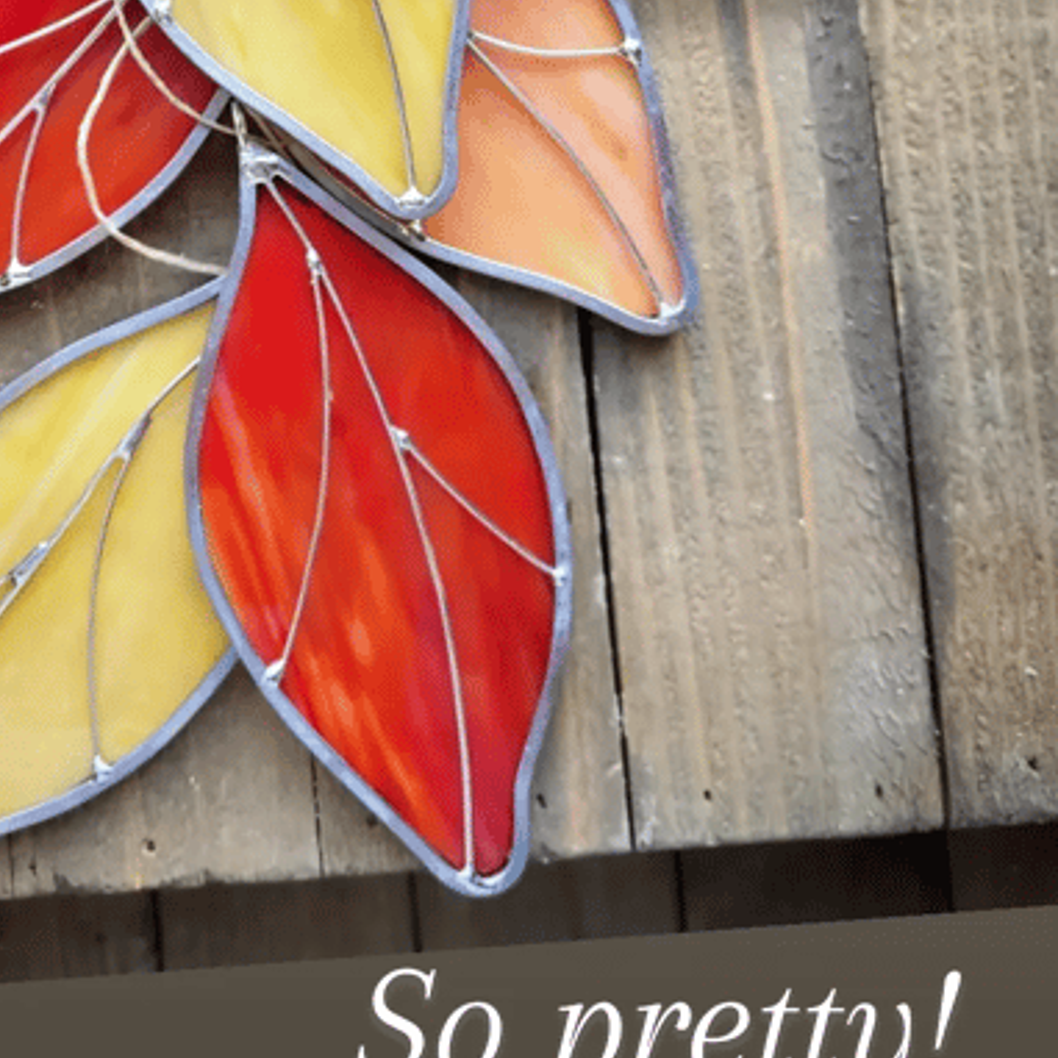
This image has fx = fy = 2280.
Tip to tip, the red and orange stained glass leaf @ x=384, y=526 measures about 15 cm.
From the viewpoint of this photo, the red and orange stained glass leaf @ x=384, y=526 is 45 cm away.
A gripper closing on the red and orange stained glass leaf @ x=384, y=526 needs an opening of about 7 cm.
